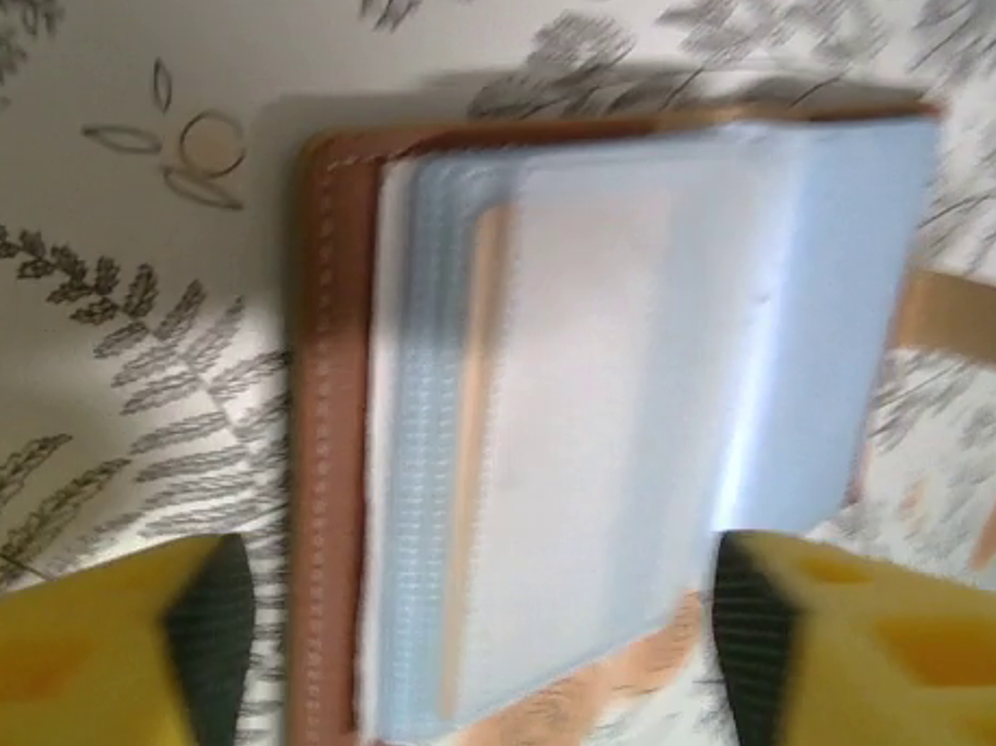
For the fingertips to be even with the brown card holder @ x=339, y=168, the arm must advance 23 mm.
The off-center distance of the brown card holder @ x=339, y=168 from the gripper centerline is 16 mm left.
